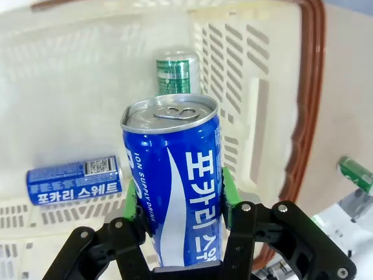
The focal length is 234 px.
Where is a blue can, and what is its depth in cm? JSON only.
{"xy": [176, 164], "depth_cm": 10.6}
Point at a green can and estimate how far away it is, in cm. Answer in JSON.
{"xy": [178, 74], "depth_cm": 26.3}
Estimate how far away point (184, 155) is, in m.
0.104
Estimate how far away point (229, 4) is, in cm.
19.0
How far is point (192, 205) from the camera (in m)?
0.115
